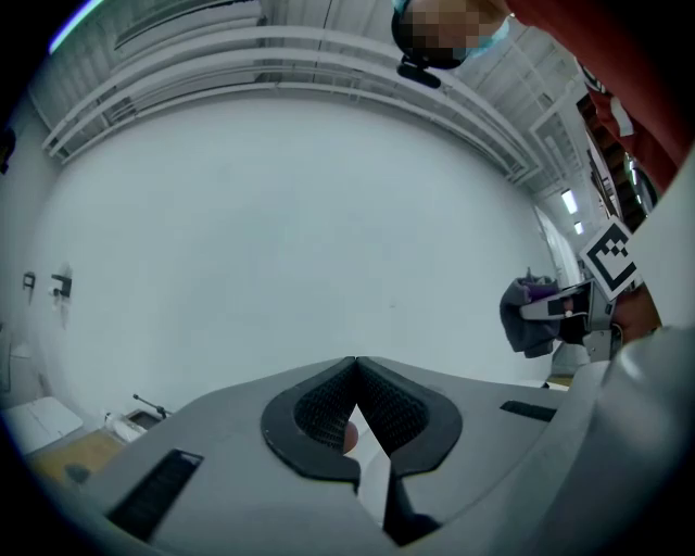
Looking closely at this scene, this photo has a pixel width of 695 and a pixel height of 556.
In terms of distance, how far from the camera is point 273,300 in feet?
1.528

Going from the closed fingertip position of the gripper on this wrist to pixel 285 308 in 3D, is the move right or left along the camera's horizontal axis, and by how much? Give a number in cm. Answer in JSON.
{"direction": "left", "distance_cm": 20.2}

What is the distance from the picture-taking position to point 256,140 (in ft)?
2.114

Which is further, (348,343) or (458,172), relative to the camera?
(458,172)

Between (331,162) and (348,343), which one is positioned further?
(331,162)

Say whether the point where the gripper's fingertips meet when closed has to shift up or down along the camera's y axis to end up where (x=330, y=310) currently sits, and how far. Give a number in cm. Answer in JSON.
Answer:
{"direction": "down", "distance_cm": 5.0}

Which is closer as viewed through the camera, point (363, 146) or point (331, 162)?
point (331, 162)

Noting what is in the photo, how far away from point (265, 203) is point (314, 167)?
0.970 feet

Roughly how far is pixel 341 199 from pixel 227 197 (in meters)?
0.465

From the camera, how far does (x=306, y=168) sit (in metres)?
0.652

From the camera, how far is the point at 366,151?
793 millimetres

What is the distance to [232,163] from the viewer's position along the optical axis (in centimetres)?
57.1

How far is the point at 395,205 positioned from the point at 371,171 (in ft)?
0.777

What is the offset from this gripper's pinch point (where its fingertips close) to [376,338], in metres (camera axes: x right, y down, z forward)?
(0.078, 0.146, 0.400)

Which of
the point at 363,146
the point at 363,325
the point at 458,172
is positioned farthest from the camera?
the point at 458,172

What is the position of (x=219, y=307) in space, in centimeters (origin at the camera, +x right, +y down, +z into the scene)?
(-39.1, 9.3, 41.4)

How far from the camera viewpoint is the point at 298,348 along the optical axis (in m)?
0.443

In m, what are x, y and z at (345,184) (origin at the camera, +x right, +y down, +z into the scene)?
(-0.018, -0.416, 0.675)

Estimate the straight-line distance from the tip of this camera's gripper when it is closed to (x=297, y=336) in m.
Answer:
0.398

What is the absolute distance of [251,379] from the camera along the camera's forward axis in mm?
380

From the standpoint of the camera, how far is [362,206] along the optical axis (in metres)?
0.656

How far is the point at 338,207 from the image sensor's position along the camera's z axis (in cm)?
62.5

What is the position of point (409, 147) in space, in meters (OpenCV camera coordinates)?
(0.419, -0.908, 0.929)

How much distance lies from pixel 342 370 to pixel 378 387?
0.076 feet

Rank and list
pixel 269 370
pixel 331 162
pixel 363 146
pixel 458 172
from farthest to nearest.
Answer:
pixel 458 172, pixel 363 146, pixel 331 162, pixel 269 370

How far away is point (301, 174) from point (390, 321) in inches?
27.82

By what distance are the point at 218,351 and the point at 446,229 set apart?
3.485 feet
